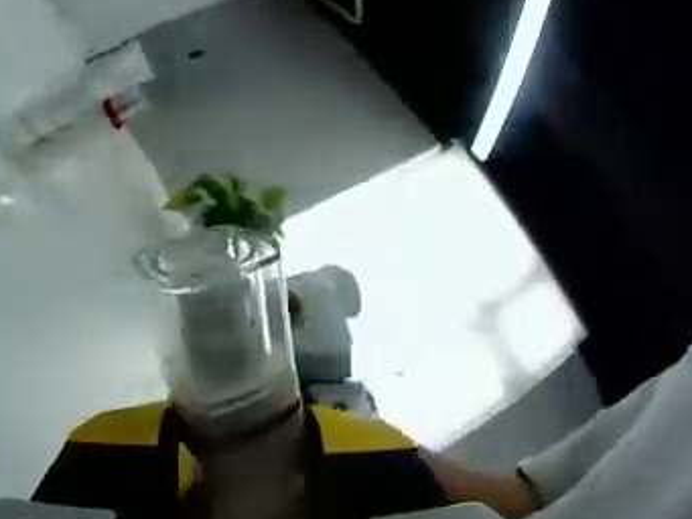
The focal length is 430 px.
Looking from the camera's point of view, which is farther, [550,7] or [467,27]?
[467,27]

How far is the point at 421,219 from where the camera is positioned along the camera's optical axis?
2.88 metres

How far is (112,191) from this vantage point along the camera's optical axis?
0.78 meters

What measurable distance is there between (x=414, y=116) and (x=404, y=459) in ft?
10.88

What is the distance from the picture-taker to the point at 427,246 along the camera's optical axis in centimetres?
281.3

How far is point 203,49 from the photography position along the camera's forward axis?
3.23 metres

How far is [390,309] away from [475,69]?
1.81m

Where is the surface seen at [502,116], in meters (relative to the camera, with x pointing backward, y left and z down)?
(-2.305, -0.945, -0.789)

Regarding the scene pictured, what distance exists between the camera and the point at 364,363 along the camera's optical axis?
252.9 centimetres

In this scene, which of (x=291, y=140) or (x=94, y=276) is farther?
(x=291, y=140)

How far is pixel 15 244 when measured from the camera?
0.31 m

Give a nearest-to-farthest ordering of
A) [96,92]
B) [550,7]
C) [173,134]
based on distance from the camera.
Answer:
[96,92] < [550,7] < [173,134]

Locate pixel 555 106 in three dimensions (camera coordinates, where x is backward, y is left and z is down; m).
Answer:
(-2.417, -1.394, -0.911)

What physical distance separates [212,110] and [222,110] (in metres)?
0.08

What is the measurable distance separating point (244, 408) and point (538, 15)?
2.10 m

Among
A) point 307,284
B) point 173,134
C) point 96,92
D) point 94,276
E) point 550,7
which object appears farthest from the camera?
point 173,134

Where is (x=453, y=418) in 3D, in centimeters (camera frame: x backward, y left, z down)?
(-244.9, -68.7, 96.1)

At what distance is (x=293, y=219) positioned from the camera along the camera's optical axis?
2.80 metres

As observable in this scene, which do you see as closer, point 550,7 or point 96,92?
point 96,92

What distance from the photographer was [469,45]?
277.2 cm

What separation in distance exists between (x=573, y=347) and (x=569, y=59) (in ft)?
5.95

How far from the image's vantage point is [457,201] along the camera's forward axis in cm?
294.1

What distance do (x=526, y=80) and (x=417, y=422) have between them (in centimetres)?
199.1
